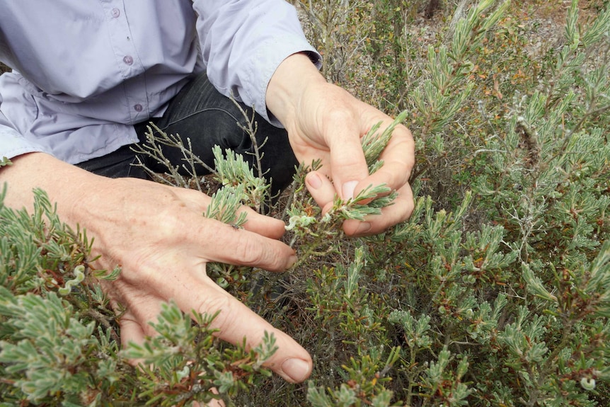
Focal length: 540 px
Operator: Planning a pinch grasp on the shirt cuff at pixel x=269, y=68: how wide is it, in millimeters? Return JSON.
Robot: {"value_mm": 95}
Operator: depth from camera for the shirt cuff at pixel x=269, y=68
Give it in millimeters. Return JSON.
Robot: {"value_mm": 609}
